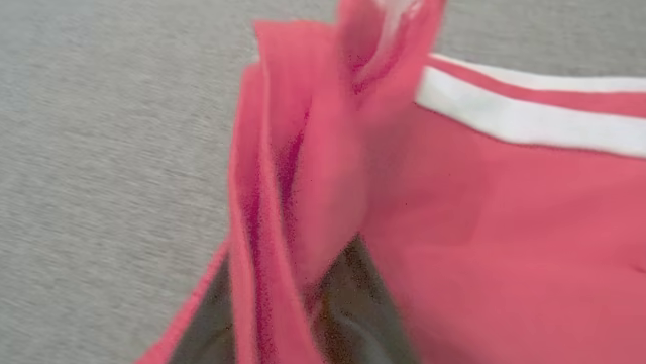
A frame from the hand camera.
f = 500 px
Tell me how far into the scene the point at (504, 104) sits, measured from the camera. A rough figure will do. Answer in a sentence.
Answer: The picture puts the point at (504, 104) at a depth of 16 cm.
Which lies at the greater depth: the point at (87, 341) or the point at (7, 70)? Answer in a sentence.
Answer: Given the point at (87, 341) and the point at (7, 70), the farther one from the lens is the point at (7, 70).
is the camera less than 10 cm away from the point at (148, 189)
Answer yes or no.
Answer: No.
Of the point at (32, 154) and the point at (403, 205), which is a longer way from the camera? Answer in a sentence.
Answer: Comparing the point at (32, 154) with the point at (403, 205), the object at greater depth is the point at (32, 154).
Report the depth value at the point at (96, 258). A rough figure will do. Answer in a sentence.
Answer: The z-distance from the camera to the point at (96, 258) is 16 cm.
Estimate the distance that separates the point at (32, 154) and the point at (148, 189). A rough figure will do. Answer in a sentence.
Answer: Measured in 3D, the distance from the point at (32, 154) to the point at (148, 189) is 6 cm.
